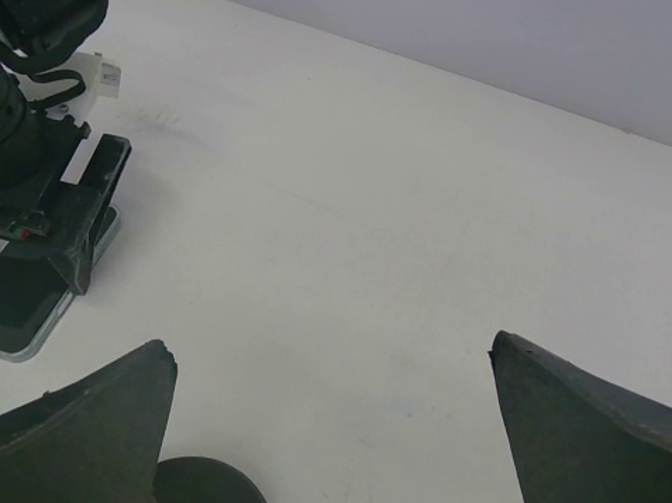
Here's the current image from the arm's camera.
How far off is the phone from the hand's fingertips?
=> 0.355 m
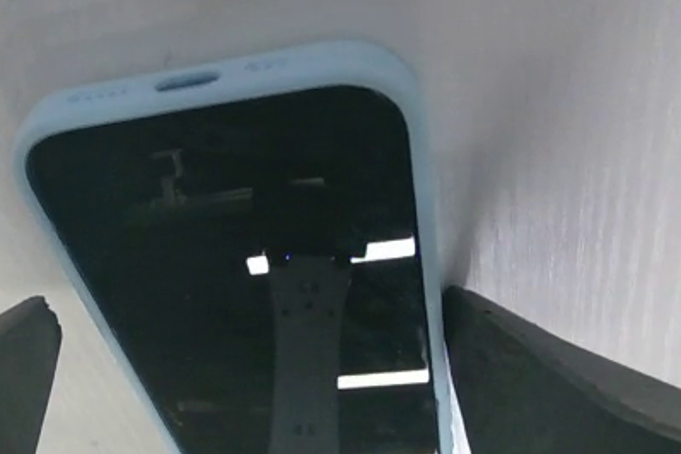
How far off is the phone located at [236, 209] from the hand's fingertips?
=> 0.031 m
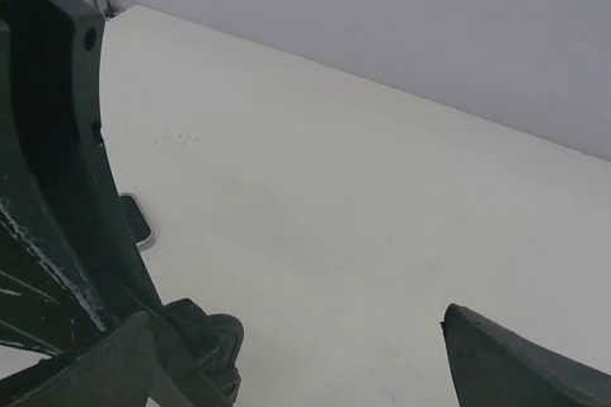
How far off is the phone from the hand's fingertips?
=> 0.377 m
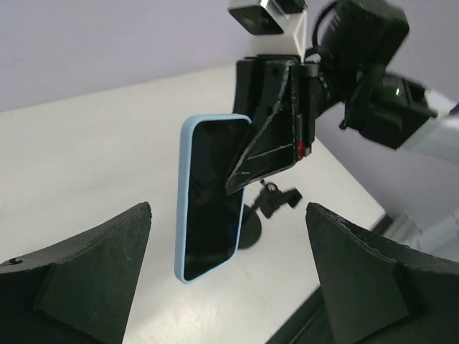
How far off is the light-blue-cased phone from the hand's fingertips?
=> 0.092 m
